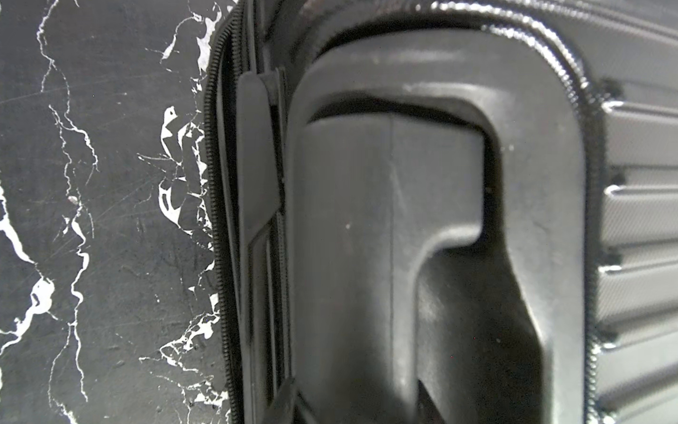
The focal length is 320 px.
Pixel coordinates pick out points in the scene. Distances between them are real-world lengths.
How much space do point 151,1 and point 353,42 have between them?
23.6cm

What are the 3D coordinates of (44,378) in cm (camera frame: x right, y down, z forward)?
(-18.4, 9.8, 20.9)

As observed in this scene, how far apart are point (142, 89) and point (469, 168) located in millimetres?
240

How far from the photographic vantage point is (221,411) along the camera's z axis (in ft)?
0.789

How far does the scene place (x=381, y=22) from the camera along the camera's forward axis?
0.067m

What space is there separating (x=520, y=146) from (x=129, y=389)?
0.270 meters

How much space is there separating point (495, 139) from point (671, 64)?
0.219ft

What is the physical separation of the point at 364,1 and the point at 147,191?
214mm

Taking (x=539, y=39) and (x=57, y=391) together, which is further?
(x=57, y=391)

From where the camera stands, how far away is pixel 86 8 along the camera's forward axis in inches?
8.72

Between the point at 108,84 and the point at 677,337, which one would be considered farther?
the point at 108,84

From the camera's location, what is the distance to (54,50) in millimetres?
215

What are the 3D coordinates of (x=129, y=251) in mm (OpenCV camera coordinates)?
(-142, 25, 225)

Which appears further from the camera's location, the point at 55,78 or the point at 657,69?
the point at 55,78

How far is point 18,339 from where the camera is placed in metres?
0.206

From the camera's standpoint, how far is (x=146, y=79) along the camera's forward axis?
0.231 metres

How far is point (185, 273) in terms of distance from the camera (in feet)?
0.774

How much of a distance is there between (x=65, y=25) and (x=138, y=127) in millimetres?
71

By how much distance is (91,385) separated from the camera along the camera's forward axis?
0.217 meters

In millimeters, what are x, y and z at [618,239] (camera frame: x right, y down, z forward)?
(78, 7, 84)

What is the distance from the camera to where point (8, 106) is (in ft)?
0.681

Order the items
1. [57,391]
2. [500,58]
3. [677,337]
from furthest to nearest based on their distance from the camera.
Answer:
[57,391] > [677,337] > [500,58]

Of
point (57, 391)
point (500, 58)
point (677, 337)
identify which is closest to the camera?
point (500, 58)
